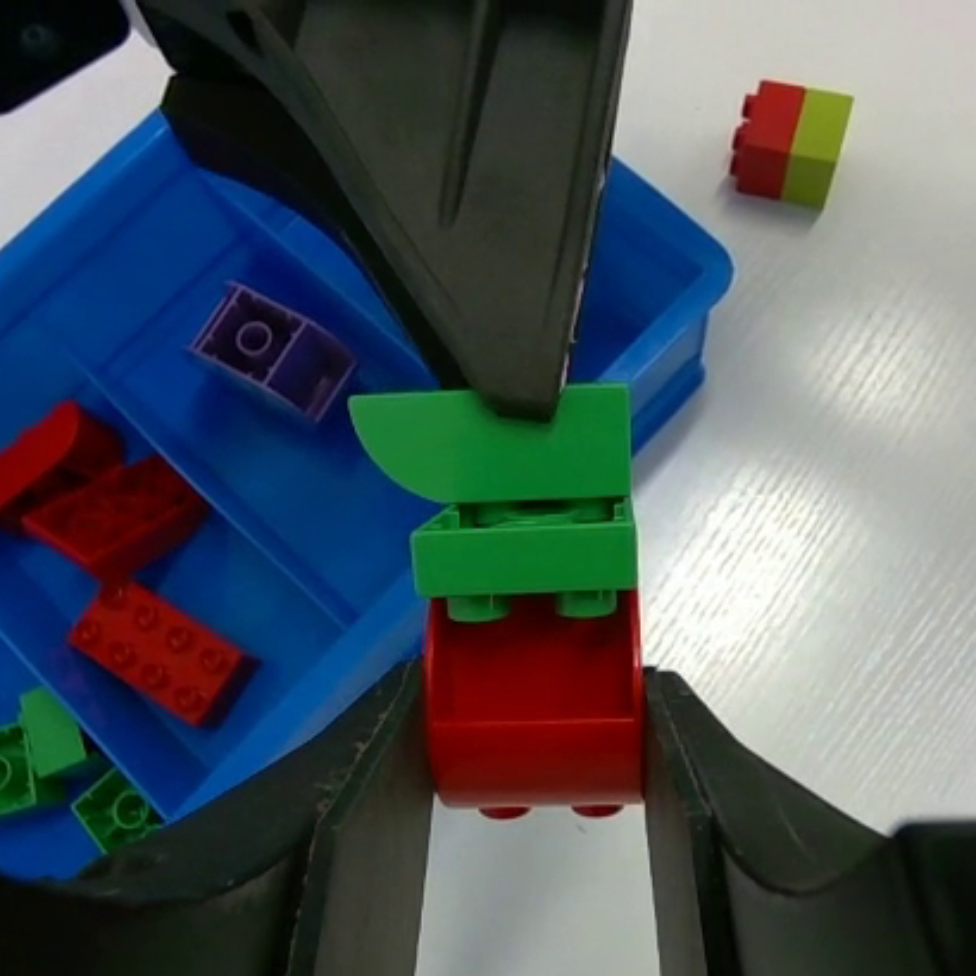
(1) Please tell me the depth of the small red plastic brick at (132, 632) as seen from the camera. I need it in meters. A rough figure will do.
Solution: The small red plastic brick at (132, 632) sits about 0.35 m away.
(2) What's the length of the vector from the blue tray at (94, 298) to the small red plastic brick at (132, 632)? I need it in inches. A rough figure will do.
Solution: Around 5 in.
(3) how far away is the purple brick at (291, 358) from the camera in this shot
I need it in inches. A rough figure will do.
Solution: The camera is 14 in from the purple brick at (291, 358).
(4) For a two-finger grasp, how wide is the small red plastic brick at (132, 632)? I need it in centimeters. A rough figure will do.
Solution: Probably around 3 cm.
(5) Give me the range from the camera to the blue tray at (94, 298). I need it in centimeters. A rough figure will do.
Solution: That's 35 cm.
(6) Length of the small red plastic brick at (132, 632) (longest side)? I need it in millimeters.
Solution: About 66 mm.
